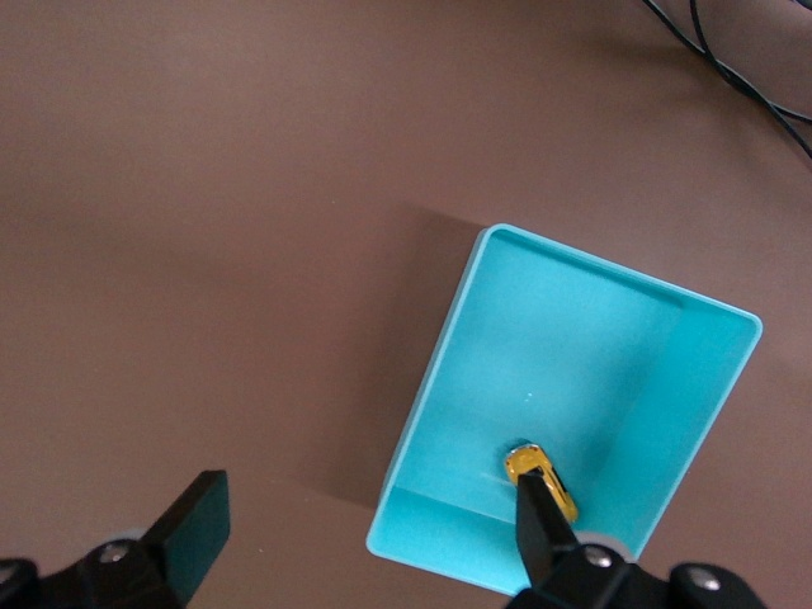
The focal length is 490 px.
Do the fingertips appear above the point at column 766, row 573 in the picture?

yes

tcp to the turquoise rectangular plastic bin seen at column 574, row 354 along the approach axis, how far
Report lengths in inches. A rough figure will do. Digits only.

13

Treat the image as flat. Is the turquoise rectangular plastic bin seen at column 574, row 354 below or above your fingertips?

above

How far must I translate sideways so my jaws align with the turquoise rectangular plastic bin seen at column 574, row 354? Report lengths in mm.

184 to the right

